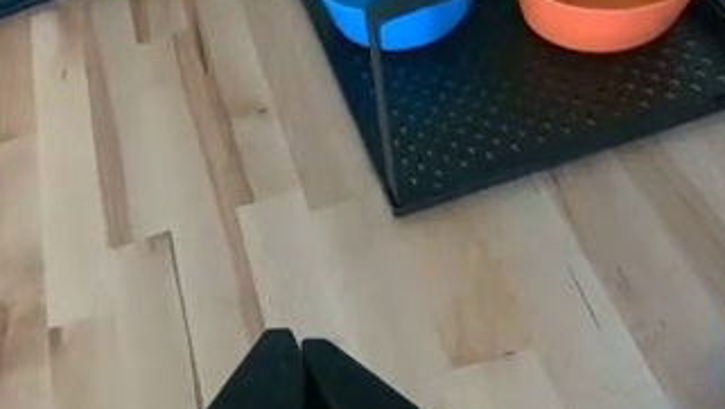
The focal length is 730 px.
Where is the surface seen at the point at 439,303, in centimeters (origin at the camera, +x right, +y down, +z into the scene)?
(4.0, 5.5, 41.1)

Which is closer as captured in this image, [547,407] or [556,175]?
[547,407]

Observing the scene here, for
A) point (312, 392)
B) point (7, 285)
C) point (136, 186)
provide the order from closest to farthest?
point (312, 392) → point (7, 285) → point (136, 186)

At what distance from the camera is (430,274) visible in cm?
42.2

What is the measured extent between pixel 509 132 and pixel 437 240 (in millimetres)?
87

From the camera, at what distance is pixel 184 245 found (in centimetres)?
45.1

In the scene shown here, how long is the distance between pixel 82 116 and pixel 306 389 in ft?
1.622

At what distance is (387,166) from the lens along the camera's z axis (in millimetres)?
425

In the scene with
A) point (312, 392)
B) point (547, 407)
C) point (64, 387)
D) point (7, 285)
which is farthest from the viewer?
point (7, 285)

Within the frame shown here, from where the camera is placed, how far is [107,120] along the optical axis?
0.521m

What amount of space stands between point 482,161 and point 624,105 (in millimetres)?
92

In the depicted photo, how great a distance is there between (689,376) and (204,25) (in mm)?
405

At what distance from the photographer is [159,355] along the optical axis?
1.338 ft

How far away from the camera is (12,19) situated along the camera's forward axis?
1.984 feet

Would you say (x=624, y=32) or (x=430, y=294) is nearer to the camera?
(x=430, y=294)

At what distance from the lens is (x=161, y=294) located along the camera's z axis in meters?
0.432

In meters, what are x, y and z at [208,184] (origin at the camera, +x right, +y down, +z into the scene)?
(-0.102, -0.013, 0.477)

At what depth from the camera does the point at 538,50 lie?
505 millimetres

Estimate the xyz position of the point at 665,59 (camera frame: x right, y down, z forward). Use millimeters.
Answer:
(182, -88, 489)

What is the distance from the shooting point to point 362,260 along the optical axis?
0.432 m

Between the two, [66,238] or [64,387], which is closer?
[64,387]

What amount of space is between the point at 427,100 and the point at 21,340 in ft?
0.983

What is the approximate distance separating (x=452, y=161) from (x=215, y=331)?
0.175 meters
